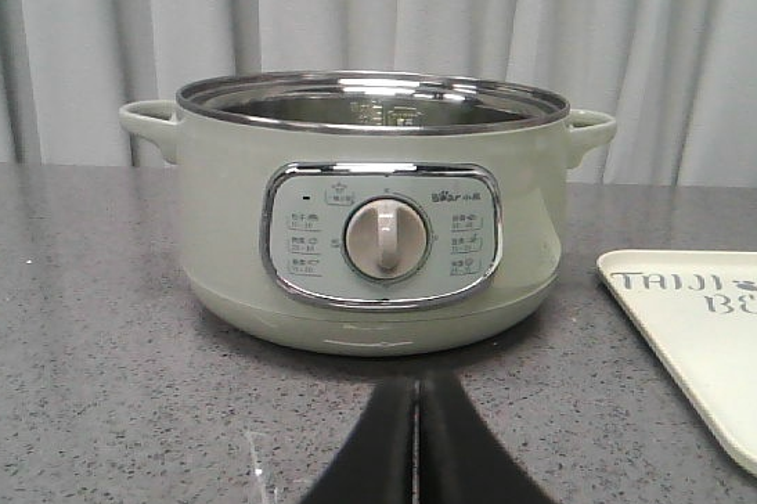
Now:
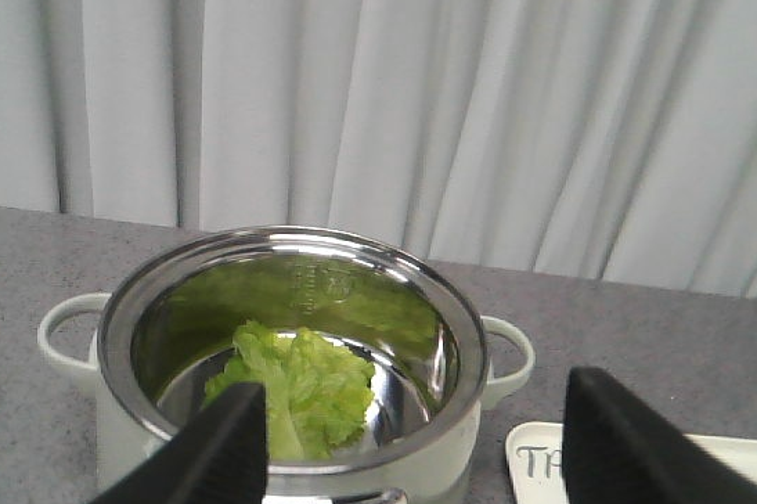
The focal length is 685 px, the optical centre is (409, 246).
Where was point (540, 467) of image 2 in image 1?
[638, 283]
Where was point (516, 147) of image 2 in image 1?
[567, 57]
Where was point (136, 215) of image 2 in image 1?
hidden
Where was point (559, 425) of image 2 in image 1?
[655, 252]
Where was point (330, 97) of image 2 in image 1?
[380, 25]
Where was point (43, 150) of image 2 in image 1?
[117, 109]
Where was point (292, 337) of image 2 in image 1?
hidden
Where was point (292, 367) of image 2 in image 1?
hidden
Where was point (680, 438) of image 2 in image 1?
on the gripper
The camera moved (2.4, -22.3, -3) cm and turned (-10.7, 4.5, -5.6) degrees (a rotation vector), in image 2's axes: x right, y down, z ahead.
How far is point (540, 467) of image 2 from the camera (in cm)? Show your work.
Same point in image 1: (638, 283)
Lens distortion: small
Corrected for the turn = (638, 283) rotated by (10.7, -4.5, 5.6) degrees = (582, 175)
Parallax in y = 175 - 467 = -292 px
Pixels from centre = 175 - 246 = -71 px
Depth = (focal length · move down - pixels from centre · move ahead) / parallax = (685 · (-22.3) - (-71) · (-3)) / (-292) = (-15275.5 - 213) / (-292) = -15488.5 / (-292) = 53.0 cm
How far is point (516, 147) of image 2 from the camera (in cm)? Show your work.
Same point in image 1: (567, 57)
Lens distortion: small
Corrected for the turn = (567, 57) rotated by (10.7, -4.5, 5.6) degrees = (545, -70)
Parallax in y = -70 - 147 = -217 px
Pixels from centre = -70 - 246 = -316 px
Depth = (focal length · move down - pixels from centre · move ahead) / parallax = (685 · (-22.3) - (-316) · (-3)) / (-217) = (-15275.5 - 948) / (-217) = -16223.5 / (-217) = 74.8 cm
